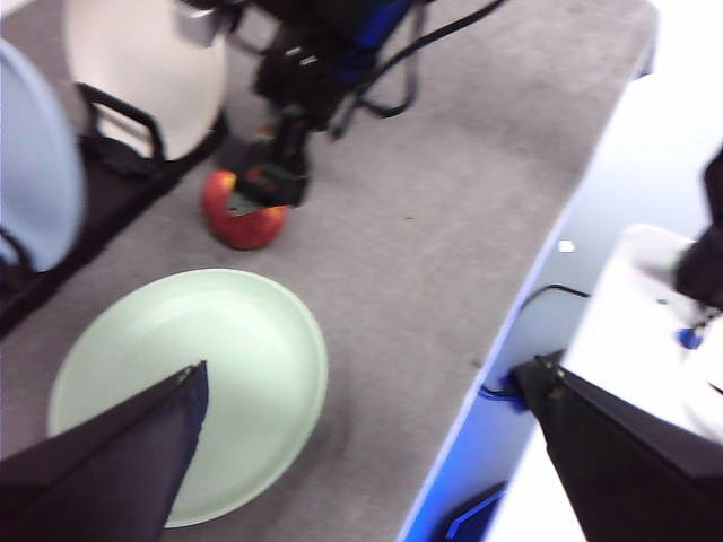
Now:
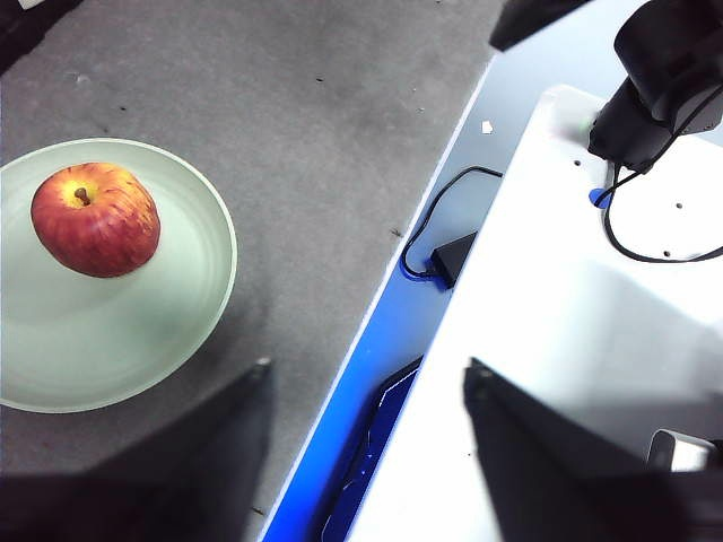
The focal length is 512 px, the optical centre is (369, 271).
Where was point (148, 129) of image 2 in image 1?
[257, 260]
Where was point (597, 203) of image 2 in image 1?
[686, 342]
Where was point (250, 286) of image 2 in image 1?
[333, 410]
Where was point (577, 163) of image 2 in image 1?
[663, 301]
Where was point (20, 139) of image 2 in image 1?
[151, 265]
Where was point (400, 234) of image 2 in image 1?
[479, 365]
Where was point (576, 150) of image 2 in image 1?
[661, 289]
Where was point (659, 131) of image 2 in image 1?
out of view
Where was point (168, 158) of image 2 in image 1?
[272, 287]
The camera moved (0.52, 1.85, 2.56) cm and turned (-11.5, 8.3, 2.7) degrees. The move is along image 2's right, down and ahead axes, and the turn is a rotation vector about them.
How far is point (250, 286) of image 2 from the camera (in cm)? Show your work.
Same point in image 1: (333, 410)
Lens distortion: small
With the camera's turn undone = (333, 410) rotated by (11.5, -8.3, -2.7) degrees = (264, 309)
Shift in y = 309 − 286 = 23 px
Pixels from centre = 309 − 271 = 38 px
Depth = (focal length × move down − pixels from centre × move ahead) / shift = (512 × 1.85 − 38 × 2.56) / 23 = (947.2 − 97.28) / 23 = 849.92 / 23 = 37.0 cm
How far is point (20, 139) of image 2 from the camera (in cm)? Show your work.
Same point in image 1: (151, 265)
Lens distortion: small
With the camera's turn undone = (151, 265) rotated by (11.5, -8.3, -2.7) degrees = (48, 169)
Shift in y = 169 − 139 = 30 px
Pixels from centre = 169 − 271 = -102 px
Depth = (focal length × move down − pixels from centre × move ahead) / shift = (512 × 1.85 − (-102) × 2.56) / 30 = (947.2 − (-261.12)) / 30 = 1208.32 / 30 = 40.3 cm
